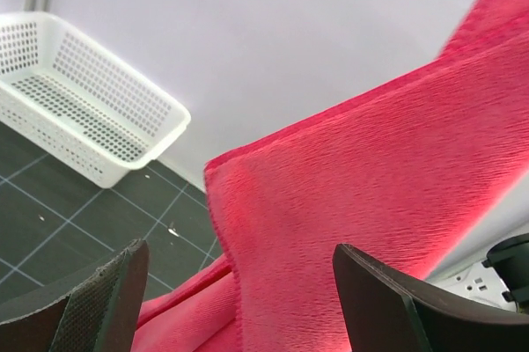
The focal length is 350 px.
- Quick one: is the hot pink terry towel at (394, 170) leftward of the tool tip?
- no
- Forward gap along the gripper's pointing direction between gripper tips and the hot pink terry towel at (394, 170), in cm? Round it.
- approximately 3 centimetres
